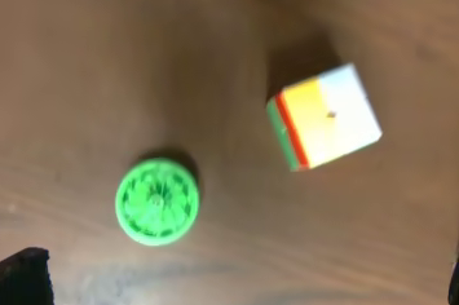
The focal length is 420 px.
Which way should the wrist shift in the image, right or left, to go from hovering above the green round toy @ [157, 198] to hovering above the multicoloured cube @ [321, 114]?
=> right
If the image were mistakenly rotated a full 360 degrees, which side of centre would the green round toy @ [157, 198] land on, right or left?
=> left
In OpenGL-style texture coordinates with v = 0 at the bottom of the image, which has the greater v, the multicoloured cube @ [321, 114] or the green round toy @ [157, 198]?
=> the multicoloured cube
